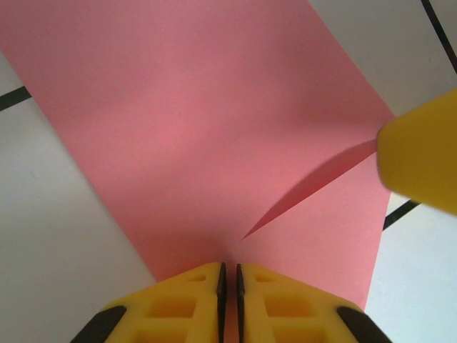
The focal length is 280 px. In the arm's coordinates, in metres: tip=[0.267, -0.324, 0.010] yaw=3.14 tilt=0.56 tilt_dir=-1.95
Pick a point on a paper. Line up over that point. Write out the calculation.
Paper: at (194, 110)
Going straight down, the gripper lands at: (230, 274)
Error right in the picture: about -0.012 m
Error up in the picture: about 0.056 m
Picture right, in the arm's axes = (cos(yaw), sin(yaw)) = (cos(3.14), sin(3.14)) = (-1.000, 0.002)
Picture up, in the arm's axes = (-sin(yaw), cos(yaw)) = (-0.002, -1.000)
Move = error right * picture right + error up * picture up = -0.012 * (-1.000, 0.002) + 0.056 * (-0.002, -1.000) = (0.012, -0.056) m
New position = tip + move = (0.267, -0.324) + (0.012, -0.056) = (0.279, -0.380) m
Length of the move = sqrt(0.012^2 + (-0.056)^2) = 0.057 m
Lined up before the move (within 0.02 m)? 0.057 >= 0.02, so no
